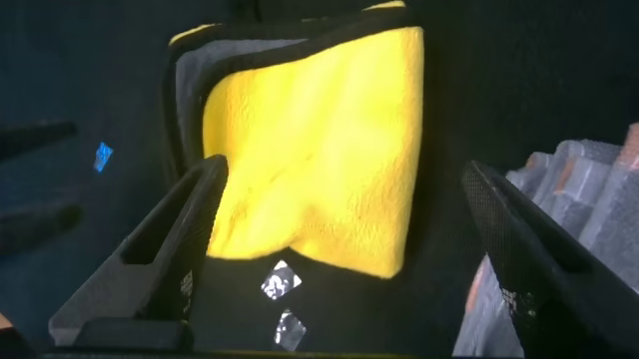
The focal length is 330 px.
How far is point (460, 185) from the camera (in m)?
0.188
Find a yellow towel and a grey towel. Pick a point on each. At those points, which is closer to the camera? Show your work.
Yellow towel: pixel (319, 150), depth ≈ 18.5 cm
Grey towel: pixel (589, 184), depth ≈ 15.2 cm
Comparison: 15.2 < 18.5
Closer: grey towel
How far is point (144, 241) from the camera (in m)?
0.083
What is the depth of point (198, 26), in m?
0.248
